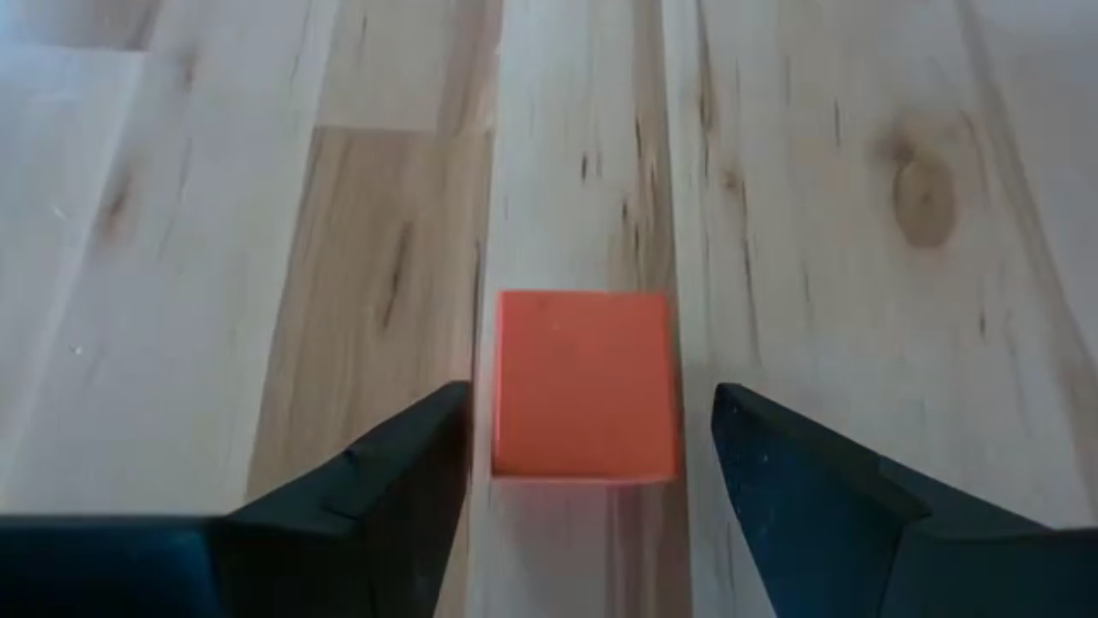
Determine the physical width of the small red-orange cube at (582,381).
about 3.0cm
Between the small red-orange cube at (582,381) and the pale wooden plank desk at (824,206), which is at greater depth?
the pale wooden plank desk
